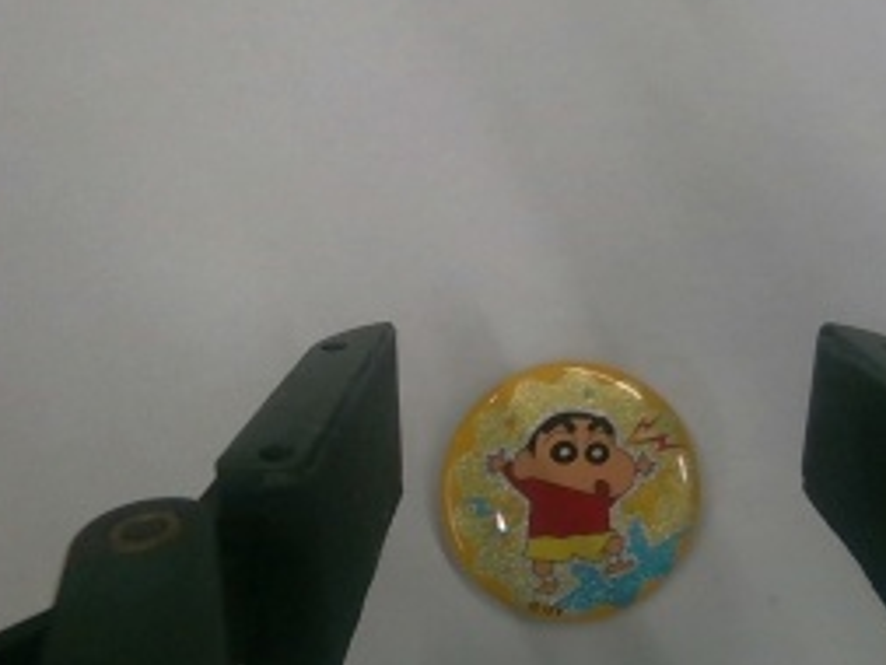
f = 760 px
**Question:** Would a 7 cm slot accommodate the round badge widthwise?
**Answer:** yes

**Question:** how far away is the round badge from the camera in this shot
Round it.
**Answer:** 13 cm

